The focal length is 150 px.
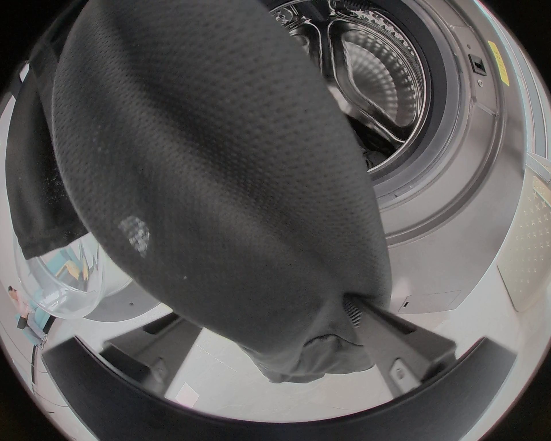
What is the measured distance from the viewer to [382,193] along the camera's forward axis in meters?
0.146

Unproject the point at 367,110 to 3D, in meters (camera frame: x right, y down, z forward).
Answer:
(0.234, -0.280, 0.288)

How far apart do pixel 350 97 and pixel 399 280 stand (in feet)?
1.383

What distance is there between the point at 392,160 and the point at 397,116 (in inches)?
10.29

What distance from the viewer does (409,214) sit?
0.470 feet

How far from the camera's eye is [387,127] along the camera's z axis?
11.55 inches

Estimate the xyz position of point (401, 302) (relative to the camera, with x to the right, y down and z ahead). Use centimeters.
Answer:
(25.9, 17.1, 22.6)

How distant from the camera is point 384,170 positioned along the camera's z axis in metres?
0.168

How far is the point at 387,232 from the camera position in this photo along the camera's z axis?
0.170 metres

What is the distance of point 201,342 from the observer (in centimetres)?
34.9

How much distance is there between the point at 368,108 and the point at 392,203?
12.38 inches

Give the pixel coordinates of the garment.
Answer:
[217,160]

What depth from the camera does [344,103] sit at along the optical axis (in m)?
0.300

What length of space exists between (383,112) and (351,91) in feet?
0.320

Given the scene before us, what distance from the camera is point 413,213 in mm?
140
